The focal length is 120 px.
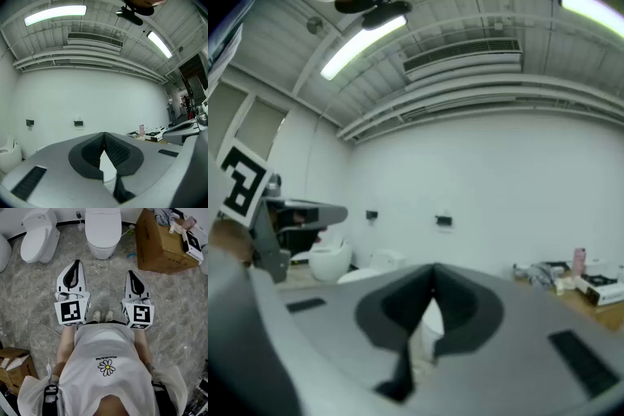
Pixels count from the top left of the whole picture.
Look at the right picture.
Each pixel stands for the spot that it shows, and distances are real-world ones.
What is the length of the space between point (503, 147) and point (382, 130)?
2.15 metres

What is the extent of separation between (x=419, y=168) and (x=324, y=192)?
6.395 ft

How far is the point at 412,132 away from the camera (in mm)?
1803

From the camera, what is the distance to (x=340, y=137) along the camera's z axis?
2.40 meters

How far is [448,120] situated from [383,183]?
54.22 inches

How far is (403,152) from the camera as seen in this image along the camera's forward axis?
71.57 inches

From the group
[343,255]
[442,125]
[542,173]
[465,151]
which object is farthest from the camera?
[343,255]

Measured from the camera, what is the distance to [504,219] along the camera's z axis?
102.3 cm

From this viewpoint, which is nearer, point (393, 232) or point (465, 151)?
point (465, 151)

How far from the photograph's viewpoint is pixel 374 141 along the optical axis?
229.0 centimetres

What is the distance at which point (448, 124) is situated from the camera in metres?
1.49

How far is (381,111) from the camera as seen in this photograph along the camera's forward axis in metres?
1.55

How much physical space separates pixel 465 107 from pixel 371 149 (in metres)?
1.87

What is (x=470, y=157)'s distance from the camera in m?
1.28

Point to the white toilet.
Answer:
(431, 321)

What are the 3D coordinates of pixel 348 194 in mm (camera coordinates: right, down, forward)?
(-1443, -291, 2461)

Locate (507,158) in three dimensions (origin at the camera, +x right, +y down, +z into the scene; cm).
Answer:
(99.5, -55.6, 105.9)
